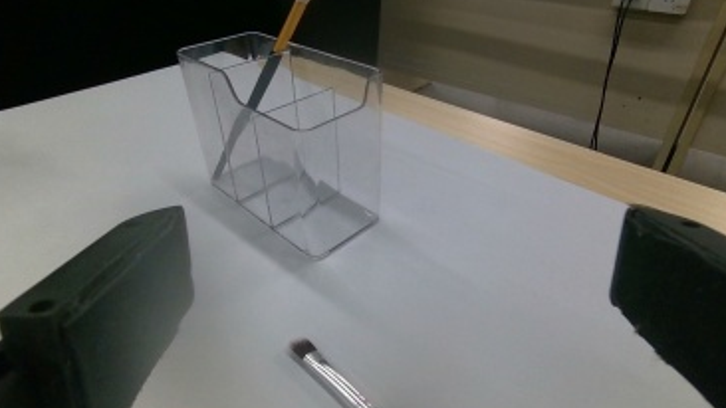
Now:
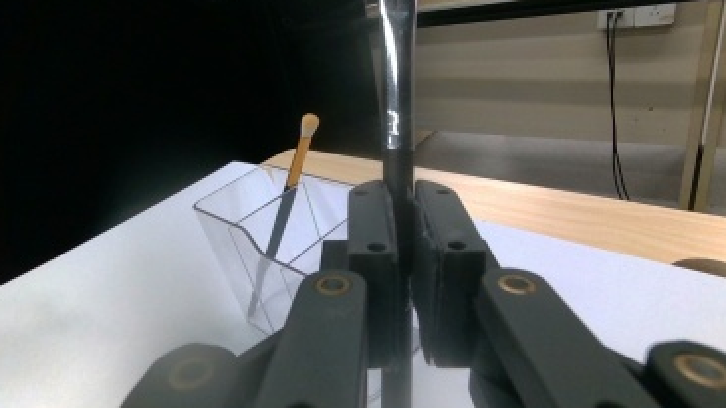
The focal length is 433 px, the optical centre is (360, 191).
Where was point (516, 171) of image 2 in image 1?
hidden
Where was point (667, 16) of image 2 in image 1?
[680, 6]
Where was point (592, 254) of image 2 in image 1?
[550, 182]
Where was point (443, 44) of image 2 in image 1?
out of view
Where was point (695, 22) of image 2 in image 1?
[705, 18]
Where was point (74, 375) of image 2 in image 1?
[33, 203]
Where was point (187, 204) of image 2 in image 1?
[168, 80]
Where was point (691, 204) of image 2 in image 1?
hidden
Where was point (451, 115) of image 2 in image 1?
[448, 67]
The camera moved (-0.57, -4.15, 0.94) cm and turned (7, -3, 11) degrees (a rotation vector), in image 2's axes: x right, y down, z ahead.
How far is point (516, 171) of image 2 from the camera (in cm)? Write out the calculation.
Match in image 1: hidden, so can't triangulate
Estimated depth ≈ 174.7 cm
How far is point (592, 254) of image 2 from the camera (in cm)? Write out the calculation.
Match in image 1: (550, 182)
Lens distortion: small
With the camera's turn undone = (550, 182) rotated by (-7, 3, -11) degrees = (577, 196)
Disparity in y = 196 - 254 = -58 px
Pixels from centre = 196 - 191 = 5 px
Depth = (focal length · move down - pixels from centre · move ahead) / disparity = (433 · (-4.15) - 5 · 0.94) / (-58) = (-1796.95 - 4.7) / (-58) = -1801.65 / (-58) = 31.1 cm
